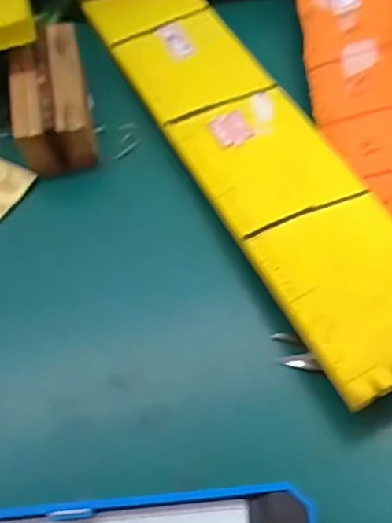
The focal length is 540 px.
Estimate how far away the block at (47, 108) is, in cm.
31.3
